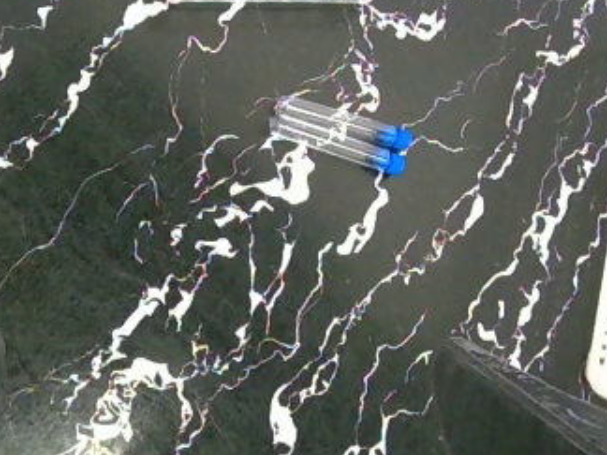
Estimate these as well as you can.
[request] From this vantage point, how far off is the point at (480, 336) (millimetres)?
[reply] About 470 mm.
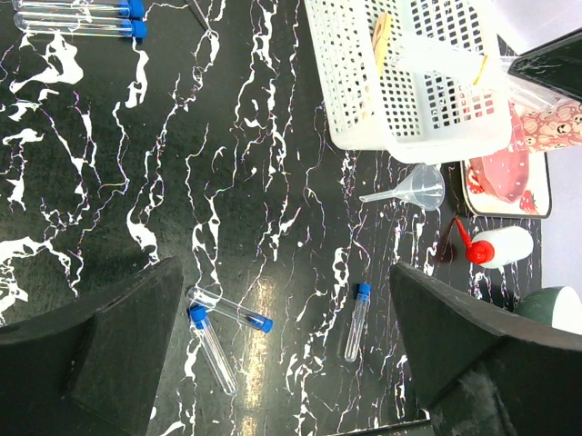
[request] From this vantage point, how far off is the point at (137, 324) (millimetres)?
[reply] About 103 mm.
